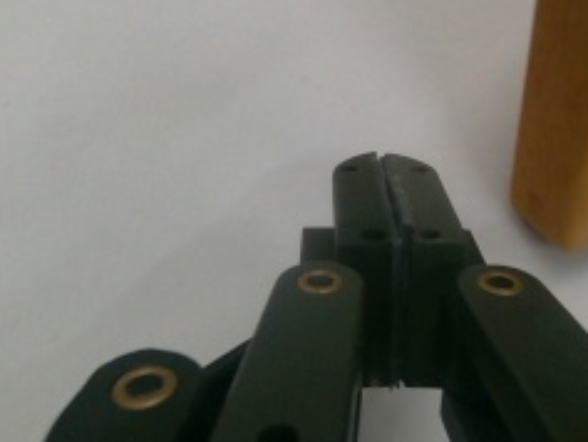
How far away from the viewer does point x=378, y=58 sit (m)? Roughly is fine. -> ~0.16 m.
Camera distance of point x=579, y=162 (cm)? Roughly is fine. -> ~11 cm.
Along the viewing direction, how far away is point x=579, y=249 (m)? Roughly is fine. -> ~0.12 m.
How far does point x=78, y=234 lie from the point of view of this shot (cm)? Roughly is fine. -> ~13 cm.
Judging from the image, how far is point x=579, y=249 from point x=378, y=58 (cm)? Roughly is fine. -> ~8 cm.
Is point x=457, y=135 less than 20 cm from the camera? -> Yep.
